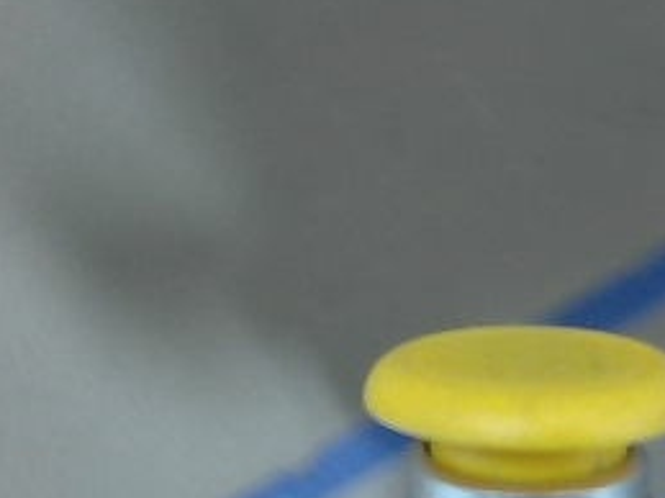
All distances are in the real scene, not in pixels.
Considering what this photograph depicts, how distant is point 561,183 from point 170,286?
7.4 cm

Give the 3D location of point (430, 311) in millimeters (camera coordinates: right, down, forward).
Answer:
(18, 12, 221)

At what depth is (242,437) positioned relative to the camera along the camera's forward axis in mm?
226

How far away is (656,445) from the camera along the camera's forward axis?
8.89 inches

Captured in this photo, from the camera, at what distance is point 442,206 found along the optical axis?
21.7 centimetres

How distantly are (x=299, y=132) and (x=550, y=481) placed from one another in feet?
0.319

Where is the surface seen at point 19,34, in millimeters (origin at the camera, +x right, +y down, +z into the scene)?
(-54, -37, 211)

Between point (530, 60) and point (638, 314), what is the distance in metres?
0.052

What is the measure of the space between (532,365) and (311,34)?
0.296ft

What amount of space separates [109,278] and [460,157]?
0.067 m

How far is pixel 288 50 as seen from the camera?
0.691 ft

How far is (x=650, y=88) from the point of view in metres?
0.211

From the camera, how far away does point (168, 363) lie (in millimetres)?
223

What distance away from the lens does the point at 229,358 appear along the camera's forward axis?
0.223 meters

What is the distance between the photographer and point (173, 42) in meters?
0.211

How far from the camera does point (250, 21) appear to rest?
210mm

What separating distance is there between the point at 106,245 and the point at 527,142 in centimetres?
7.8

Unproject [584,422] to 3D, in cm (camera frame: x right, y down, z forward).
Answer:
(2.8, 1.9, 13.2)
